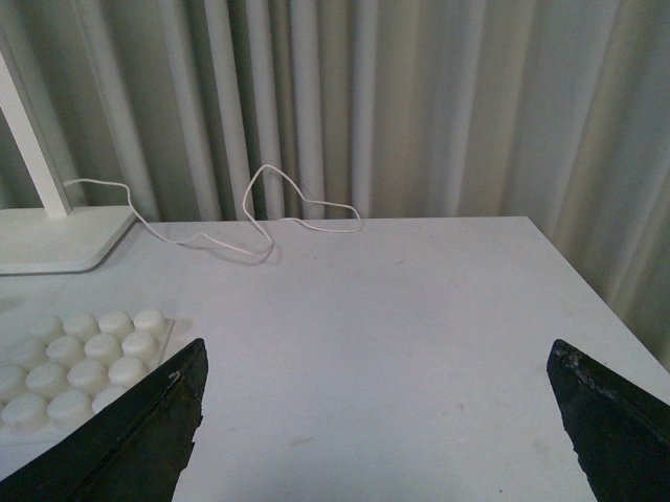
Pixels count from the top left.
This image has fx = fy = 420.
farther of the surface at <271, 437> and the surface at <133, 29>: The surface at <133, 29>.
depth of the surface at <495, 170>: 634 mm.
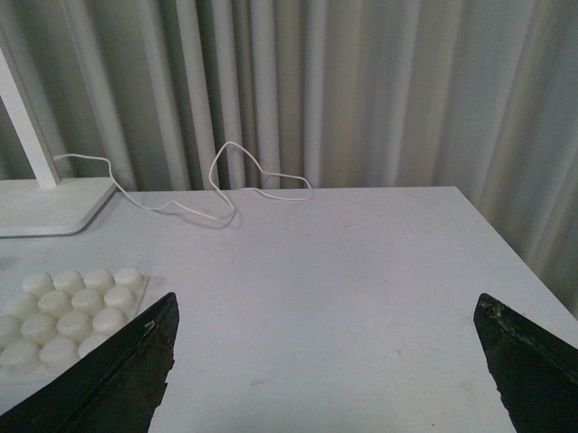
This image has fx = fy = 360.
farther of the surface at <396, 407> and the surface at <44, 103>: The surface at <44, 103>.
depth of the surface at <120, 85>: 578 mm.
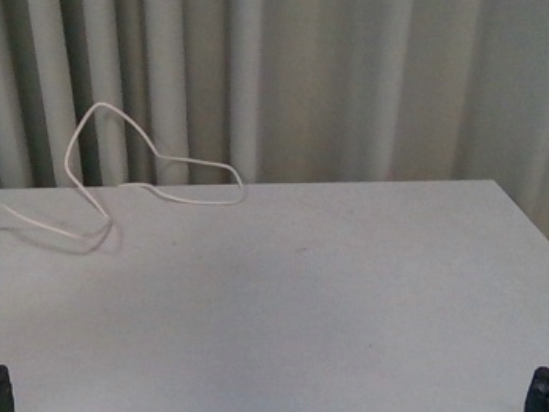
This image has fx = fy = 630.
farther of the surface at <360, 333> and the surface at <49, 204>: The surface at <49, 204>.
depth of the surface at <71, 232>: 519 mm.
